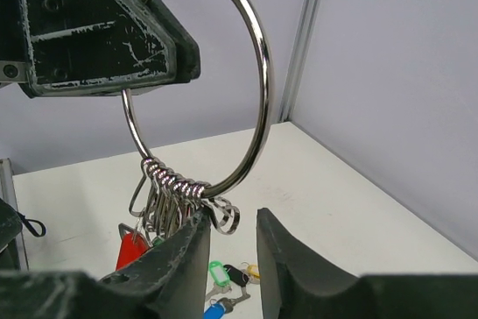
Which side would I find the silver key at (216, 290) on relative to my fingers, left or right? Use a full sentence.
The silver key at (216, 290) is positioned to the gripper's left.
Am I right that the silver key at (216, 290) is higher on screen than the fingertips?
No.
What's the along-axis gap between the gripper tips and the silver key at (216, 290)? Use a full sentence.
To be level with the silver key at (216, 290), the gripper must still advance 4.3 inches.
